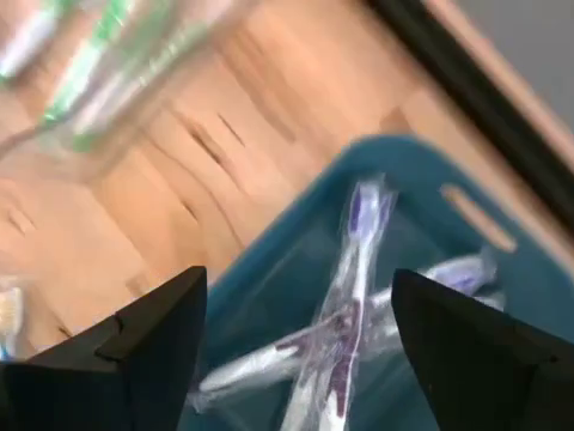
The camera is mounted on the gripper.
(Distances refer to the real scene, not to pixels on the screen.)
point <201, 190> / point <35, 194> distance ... 12 cm
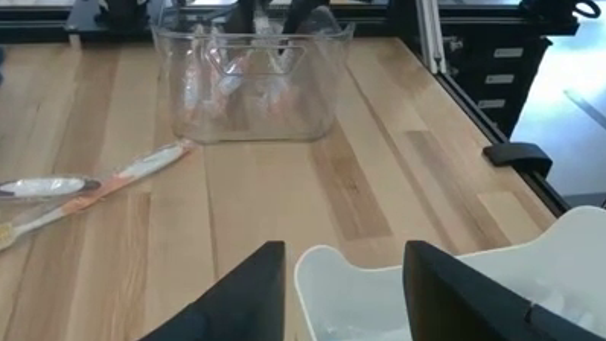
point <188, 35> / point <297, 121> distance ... 12 cm
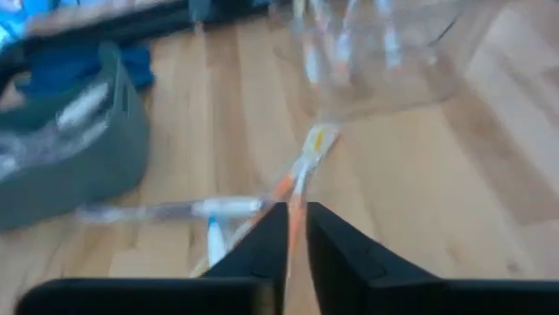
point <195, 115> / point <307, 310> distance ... 23 cm
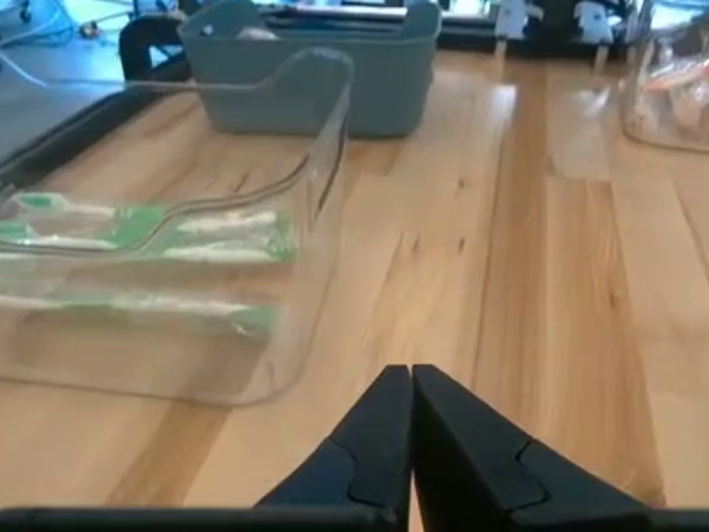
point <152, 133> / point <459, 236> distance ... 29 cm
